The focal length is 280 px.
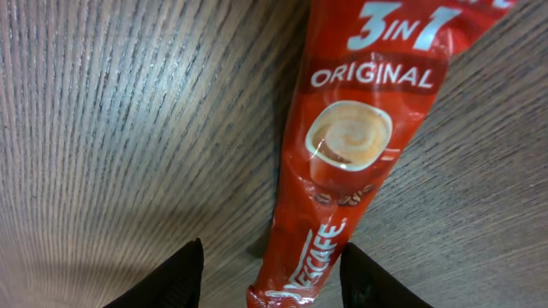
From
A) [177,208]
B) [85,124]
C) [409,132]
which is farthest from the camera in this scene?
[177,208]

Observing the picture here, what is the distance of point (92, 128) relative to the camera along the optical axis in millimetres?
85

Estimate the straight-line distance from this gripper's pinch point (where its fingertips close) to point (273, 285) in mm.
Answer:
21

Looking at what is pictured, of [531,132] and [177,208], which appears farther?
[177,208]

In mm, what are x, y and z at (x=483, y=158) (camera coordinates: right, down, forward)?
(57, 1, 74)

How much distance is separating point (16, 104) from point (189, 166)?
0.054m

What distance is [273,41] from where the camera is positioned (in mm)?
60

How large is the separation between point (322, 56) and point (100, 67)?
0.185ft

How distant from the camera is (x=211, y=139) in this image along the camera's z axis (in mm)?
81

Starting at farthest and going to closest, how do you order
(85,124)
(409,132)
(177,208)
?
(177,208)
(85,124)
(409,132)

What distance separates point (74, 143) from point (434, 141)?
108 millimetres

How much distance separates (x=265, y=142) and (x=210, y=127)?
0.053 ft

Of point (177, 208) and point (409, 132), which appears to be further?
point (177, 208)

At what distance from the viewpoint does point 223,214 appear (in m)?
0.106

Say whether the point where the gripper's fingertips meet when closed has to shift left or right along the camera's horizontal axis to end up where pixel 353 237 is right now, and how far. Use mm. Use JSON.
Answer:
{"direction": "right", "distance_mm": 31}

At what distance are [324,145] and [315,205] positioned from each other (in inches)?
0.77

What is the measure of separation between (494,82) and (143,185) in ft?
0.350

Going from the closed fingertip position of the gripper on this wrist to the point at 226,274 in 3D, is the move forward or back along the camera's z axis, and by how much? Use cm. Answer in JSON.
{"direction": "forward", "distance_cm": 4.5}

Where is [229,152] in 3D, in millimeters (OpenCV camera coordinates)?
(-13, 0, 84)

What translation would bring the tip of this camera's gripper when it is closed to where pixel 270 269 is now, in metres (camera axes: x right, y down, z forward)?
(0.000, 0.009, 0.010)

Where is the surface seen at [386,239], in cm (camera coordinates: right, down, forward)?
(4.3, 3.2, 10.3)

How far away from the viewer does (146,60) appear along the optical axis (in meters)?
0.067

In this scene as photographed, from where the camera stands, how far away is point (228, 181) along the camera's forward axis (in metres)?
0.093

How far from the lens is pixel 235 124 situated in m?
0.077

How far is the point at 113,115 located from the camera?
80mm

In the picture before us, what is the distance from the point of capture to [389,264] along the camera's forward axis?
0.376 feet
